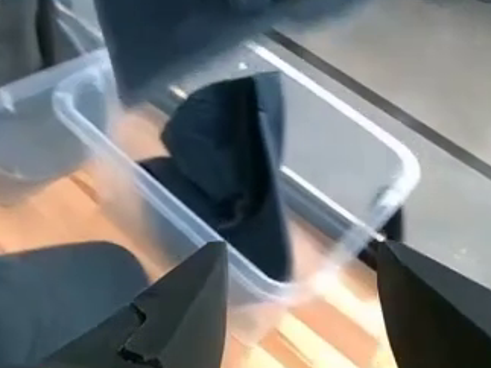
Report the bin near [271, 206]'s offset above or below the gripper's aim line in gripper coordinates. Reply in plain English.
Go 0.130 m down.

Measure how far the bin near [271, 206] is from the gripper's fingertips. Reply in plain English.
My estimate: 0.347 m.

